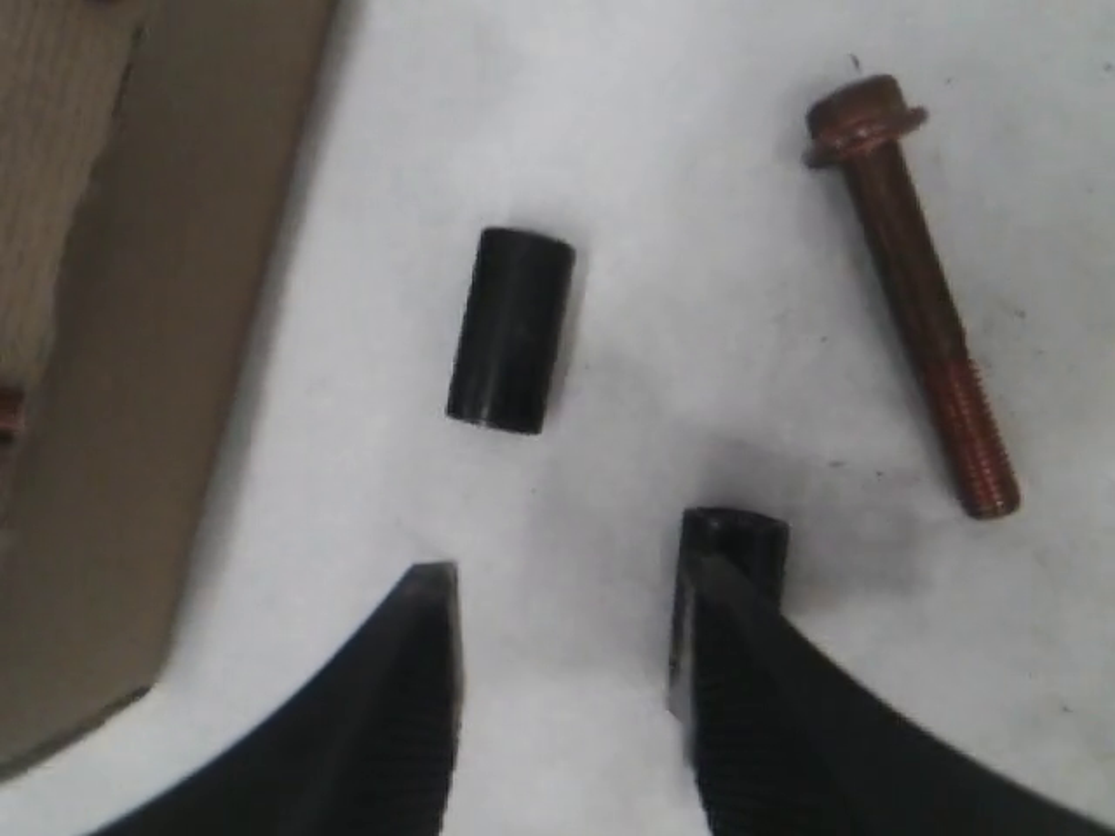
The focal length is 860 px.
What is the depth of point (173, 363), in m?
0.137
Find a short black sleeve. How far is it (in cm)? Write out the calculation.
Position in the image: (509, 330)
Edge pixels: (492, 427), (531, 232)
Apparent size = √((531 − 492)² + (427 − 232)²) = 199 px
Real size ≈ 3.3 cm
Depth = focal length × real size / apparent size = 860 × 3.3 / 199 = 14.3 cm
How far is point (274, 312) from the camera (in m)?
0.164
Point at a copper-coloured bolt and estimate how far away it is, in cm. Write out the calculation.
Position in the image: (913, 295)
Edge pixels: (853, 85), (950, 473)
Apparent size = √((950 − 853)² + (473 − 85)²) = 400 px
Real size ≈ 6.6 cm
Depth = focal length × real size / apparent size = 860 × 6.6 / 400 = 14.2 cm
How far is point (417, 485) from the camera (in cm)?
16.0
